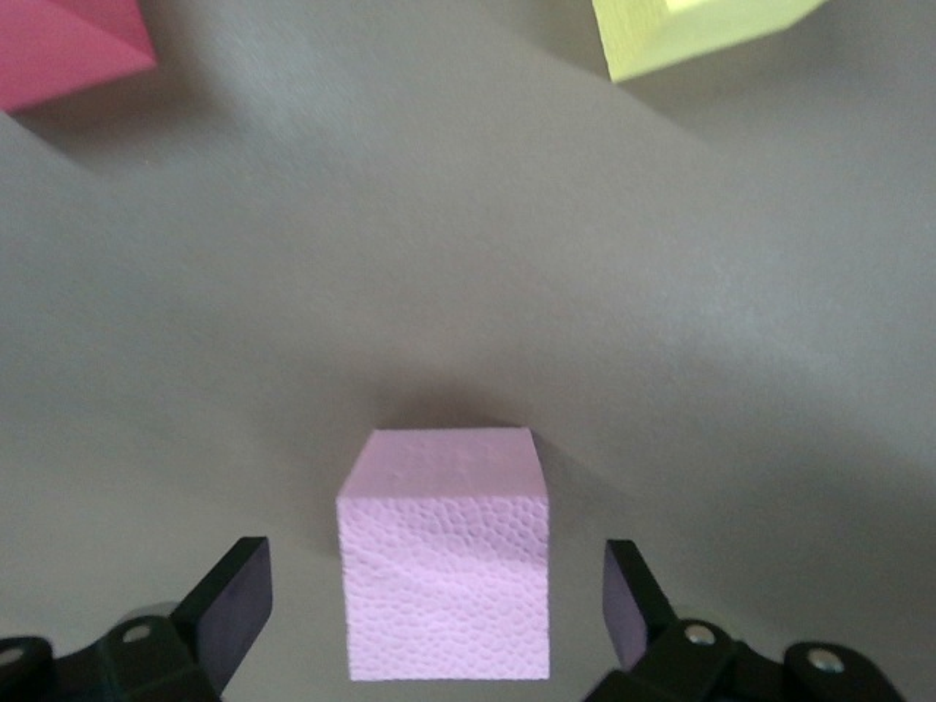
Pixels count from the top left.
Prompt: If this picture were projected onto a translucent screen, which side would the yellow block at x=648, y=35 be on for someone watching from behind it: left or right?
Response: left

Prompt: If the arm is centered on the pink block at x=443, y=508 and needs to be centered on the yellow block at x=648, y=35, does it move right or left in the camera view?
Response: right

